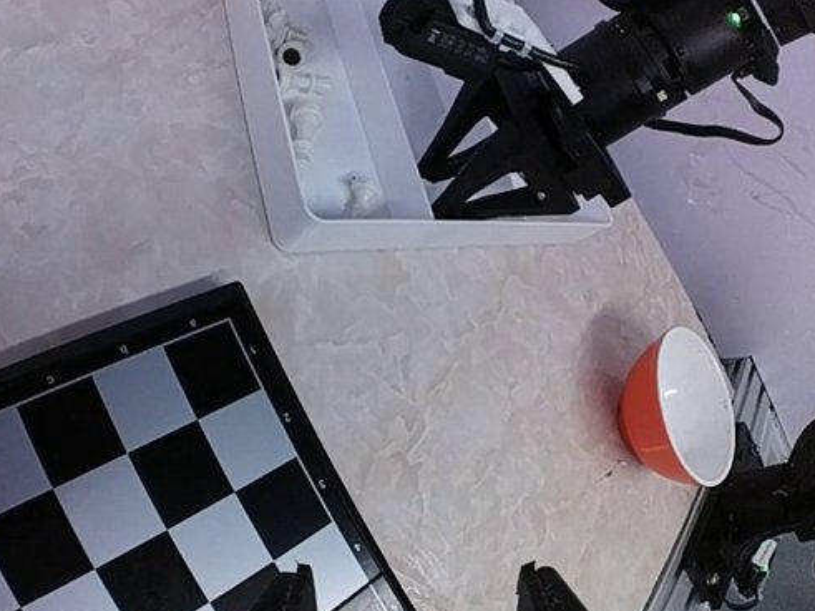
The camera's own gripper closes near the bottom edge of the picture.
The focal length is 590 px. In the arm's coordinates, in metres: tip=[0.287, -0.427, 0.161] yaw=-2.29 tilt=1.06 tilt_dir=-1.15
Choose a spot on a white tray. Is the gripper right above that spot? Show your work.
White tray: at (385, 105)
Going straight down, the gripper lands at: (199, 576)
Offset right in the image ≈ 0.072 m
Offset up in the image ≈ 0.255 m
Image right, in the arm's axes = (cos(yaw), sin(yaw)) = (cos(-2.29), sin(-2.29)) = (-0.659, -0.752)
Image up, in the arm's axes = (-sin(yaw), cos(yaw)) = (0.752, -0.659)
Move = offset right × image right + offset up × image up = 0.072 × (-0.659, -0.752) + 0.255 × (0.752, -0.659) = (0.144, -0.222) m
Goal = tip + move = (0.287, -0.427) + (0.144, -0.222) = (0.431, -0.649) m
Length of the move = √(0.144² + (-0.222)²) = 0.265 m
Lined up (within 0.02 m)? 0.265 ≥ 0.02, so no
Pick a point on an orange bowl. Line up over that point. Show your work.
Orange bowl: at (663, 412)
Going straight down, the gripper lands at: (199, 576)
Offset right in the image ≈ 0.266 m
Offset up in the image ≈ 0.091 m
Image right, in the arm's axes = (cos(yaw), sin(yaw)) = (cos(-2.29), sin(-2.29)) = (-0.659, -0.752)
Image up, in the arm's axes = (-sin(yaw), cos(yaw)) = (0.752, -0.659)
Move = offset right × image right + offset up × image up = 0.266 × (-0.659, -0.752) + 0.091 × (0.752, -0.659) = (-0.107, -0.260) m
Goal = tip + move = (0.287, -0.427) + (-0.107, -0.260) = (0.180, -0.687) m
Length of the move = √((-0.107)² + (-0.260)²) = 0.281 m
Lined up before the move (within 0.02 m)? 0.281 ≥ 0.02, so no
